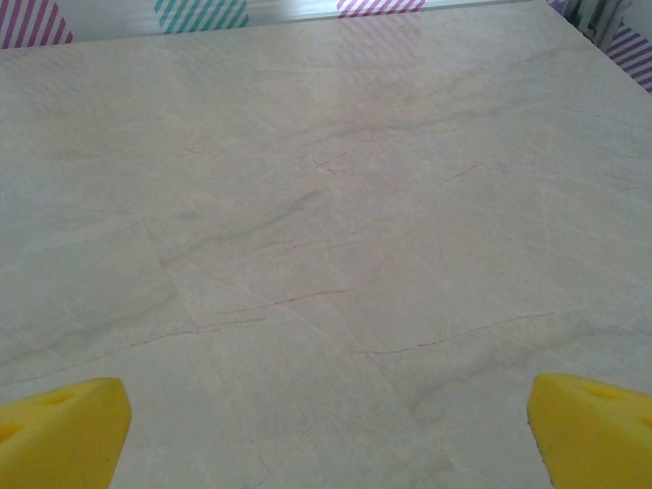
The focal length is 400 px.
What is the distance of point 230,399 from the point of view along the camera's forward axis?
160mm

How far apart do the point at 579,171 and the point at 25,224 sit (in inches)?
12.77

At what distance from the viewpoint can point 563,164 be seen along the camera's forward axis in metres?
0.238

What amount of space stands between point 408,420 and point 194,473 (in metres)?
0.081

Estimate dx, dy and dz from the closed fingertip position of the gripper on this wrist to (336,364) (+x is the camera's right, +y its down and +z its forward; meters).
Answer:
(0.005, 0.014, 0.074)

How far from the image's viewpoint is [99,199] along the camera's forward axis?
0.240 meters

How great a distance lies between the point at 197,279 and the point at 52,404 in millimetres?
122

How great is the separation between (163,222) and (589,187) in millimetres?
241

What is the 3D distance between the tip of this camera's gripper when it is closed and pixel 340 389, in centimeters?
7.1

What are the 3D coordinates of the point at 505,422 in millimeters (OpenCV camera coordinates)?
(69, 66, 148)

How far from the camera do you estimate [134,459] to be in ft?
0.482

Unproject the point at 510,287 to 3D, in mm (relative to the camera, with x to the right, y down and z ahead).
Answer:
(88, 19, 185)

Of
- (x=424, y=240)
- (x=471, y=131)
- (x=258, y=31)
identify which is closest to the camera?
(x=424, y=240)

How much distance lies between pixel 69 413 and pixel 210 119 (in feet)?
0.816

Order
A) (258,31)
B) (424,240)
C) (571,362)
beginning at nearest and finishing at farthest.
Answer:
(571,362) → (424,240) → (258,31)

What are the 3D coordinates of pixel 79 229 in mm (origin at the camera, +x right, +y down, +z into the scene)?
(-136, -9, 224)

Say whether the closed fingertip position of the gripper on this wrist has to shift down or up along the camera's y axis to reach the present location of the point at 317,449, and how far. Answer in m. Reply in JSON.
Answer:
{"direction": "down", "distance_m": 0.040}

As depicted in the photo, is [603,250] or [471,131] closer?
[603,250]

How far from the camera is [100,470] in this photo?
8.4 cm

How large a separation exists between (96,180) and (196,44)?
189mm

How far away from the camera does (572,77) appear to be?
0.981ft

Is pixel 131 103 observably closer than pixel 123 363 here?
No

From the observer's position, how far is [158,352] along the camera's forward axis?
0.174 m

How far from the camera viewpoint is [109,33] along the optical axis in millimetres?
394

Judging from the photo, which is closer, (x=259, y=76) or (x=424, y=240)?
(x=424, y=240)

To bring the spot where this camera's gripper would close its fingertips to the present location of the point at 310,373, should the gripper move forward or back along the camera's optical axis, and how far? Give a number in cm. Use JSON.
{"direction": "forward", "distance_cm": 7.2}

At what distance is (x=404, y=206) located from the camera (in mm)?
223
